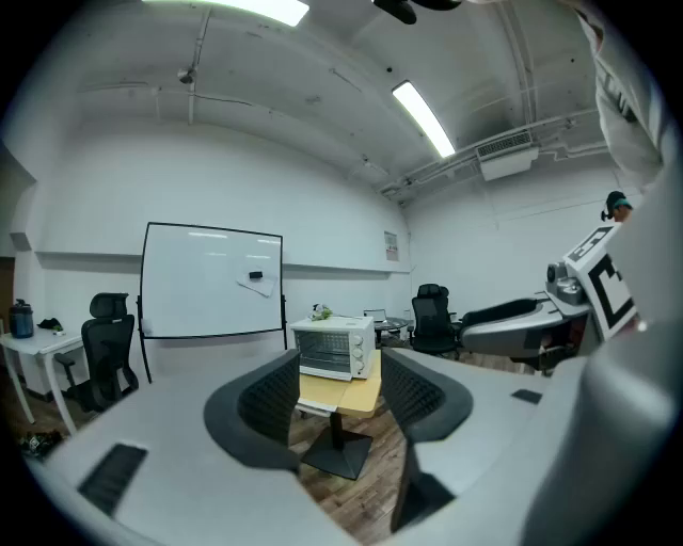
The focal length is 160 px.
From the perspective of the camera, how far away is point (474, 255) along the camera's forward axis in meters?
2.327

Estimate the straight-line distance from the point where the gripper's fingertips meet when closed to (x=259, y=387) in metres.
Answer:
0.069

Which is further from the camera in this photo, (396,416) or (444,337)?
(444,337)

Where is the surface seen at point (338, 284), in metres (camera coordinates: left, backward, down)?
(0.022, -2.240, 0.173)

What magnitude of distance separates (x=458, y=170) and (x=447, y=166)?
21.46 inches

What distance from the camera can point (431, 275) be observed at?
116.66 inches

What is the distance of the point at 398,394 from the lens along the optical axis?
71 mm

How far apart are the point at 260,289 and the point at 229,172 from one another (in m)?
1.293

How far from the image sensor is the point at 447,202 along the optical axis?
2.678 m

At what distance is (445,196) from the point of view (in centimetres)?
270.3

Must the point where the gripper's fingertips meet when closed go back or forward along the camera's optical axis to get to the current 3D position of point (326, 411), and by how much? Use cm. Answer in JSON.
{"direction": "forward", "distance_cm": 40.0}

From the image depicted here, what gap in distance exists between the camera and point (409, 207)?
336.3 centimetres

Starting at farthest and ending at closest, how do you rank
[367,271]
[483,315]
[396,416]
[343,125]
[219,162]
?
[367,271] → [343,125] → [219,162] → [483,315] → [396,416]

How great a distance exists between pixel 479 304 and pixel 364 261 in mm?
2131

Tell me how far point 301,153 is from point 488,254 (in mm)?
3319

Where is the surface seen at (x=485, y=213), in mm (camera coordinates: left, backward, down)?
(-2499, -2149, -1007)

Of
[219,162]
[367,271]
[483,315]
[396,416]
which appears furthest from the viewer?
[367,271]

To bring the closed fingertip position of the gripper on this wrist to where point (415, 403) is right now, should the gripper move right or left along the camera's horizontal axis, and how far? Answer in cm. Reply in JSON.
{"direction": "right", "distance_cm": 2.6}

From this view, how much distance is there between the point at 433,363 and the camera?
6.5 cm

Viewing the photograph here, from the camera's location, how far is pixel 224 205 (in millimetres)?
1310

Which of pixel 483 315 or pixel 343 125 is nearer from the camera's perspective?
pixel 483 315

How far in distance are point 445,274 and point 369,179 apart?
7.409 feet

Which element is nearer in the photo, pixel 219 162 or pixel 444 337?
pixel 219 162

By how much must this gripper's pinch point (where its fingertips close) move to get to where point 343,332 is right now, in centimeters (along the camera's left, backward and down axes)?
(-0.5, -61.5, 22.8)

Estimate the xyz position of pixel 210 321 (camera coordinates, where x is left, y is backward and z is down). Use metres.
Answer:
(1.020, -1.043, 0.393)

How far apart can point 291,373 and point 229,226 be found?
1693 millimetres

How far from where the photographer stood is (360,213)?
2.486 meters
